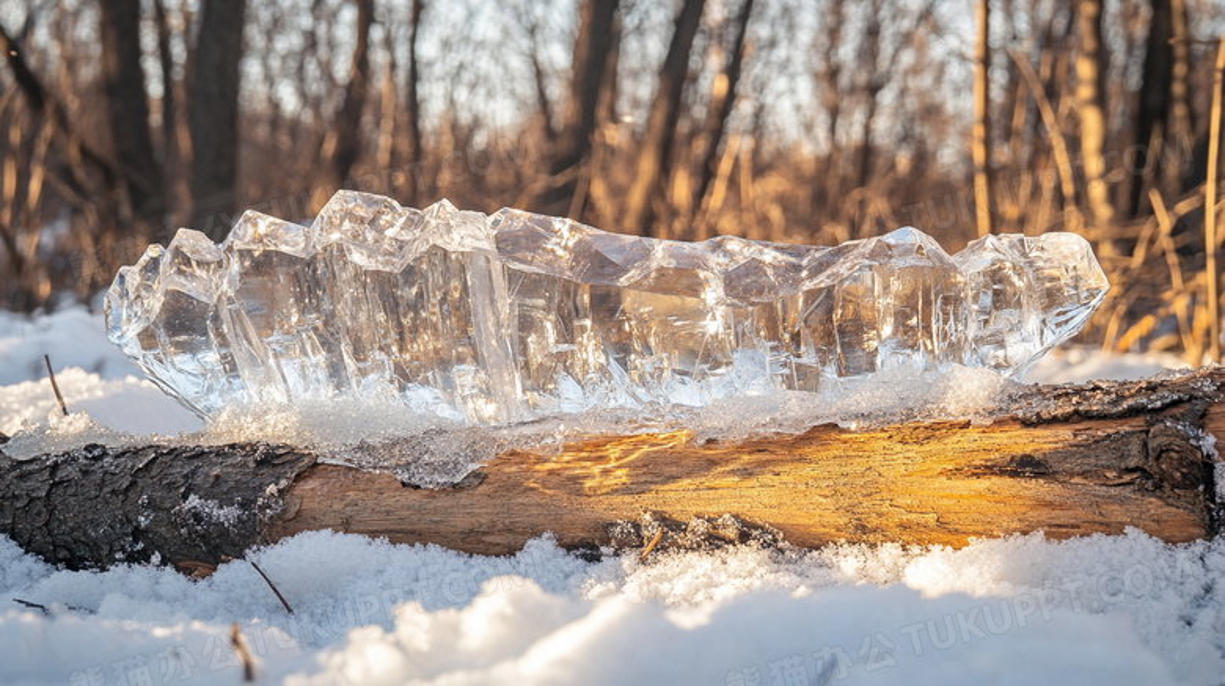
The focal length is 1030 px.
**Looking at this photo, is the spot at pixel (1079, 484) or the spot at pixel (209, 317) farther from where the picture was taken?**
the spot at pixel (209, 317)

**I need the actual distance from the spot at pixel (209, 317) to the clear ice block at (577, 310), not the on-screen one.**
20.4 centimeters

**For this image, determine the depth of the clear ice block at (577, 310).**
56.2 centimeters

